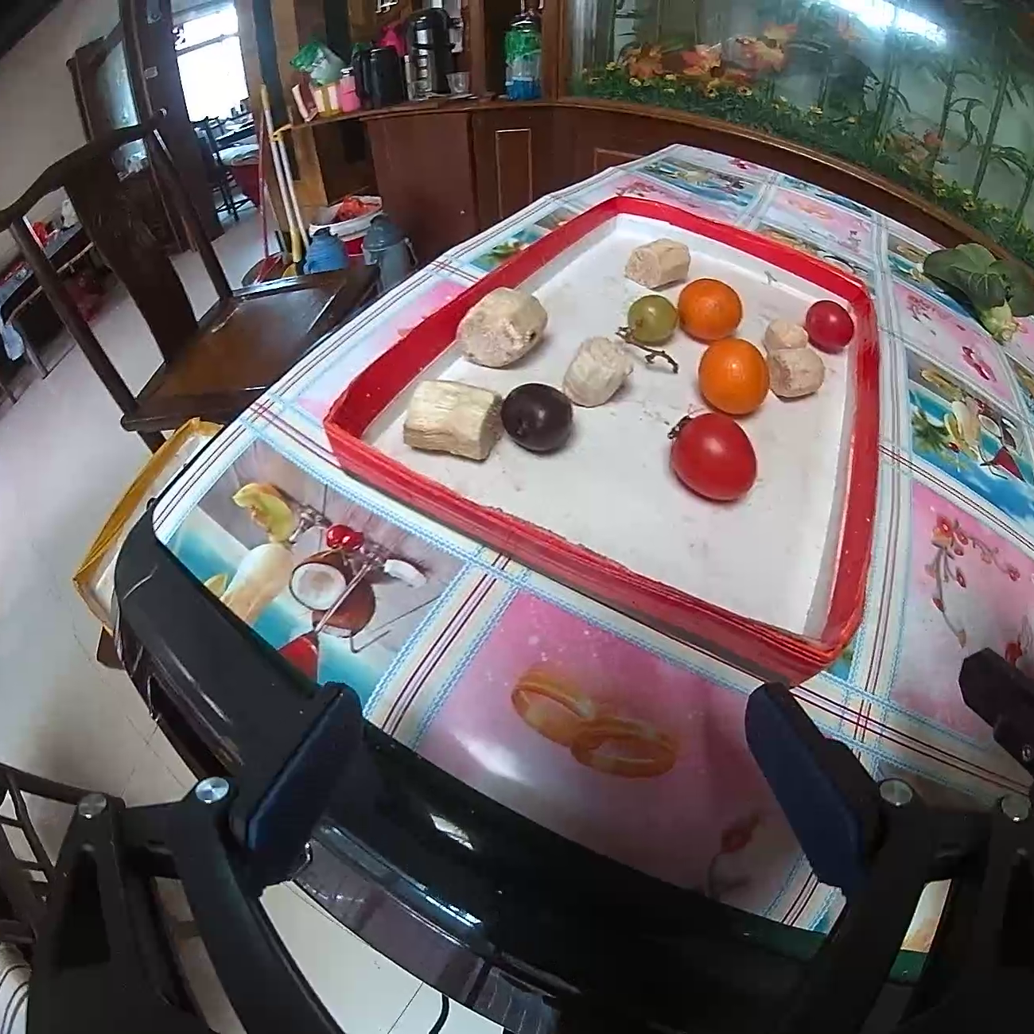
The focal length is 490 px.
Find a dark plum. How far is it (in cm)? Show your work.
Position in the image: (536, 416)
Edge pixels: (500, 418), (573, 418)
Size in the image = 573 - 500 = 73 px
Physical size ~ 2.8 cm
Depth = focal length * physical size / size in the image = 490 * 2.8 / 73 = 18.8 cm
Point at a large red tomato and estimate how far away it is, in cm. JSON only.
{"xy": [713, 456], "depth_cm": 16.5}
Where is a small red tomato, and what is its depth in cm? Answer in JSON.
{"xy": [828, 324], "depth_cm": 23.0}
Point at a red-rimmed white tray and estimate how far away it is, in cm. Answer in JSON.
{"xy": [866, 446], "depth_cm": 17.6}
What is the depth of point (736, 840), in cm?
12.1
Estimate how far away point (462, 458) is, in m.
0.19
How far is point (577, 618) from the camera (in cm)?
16.1
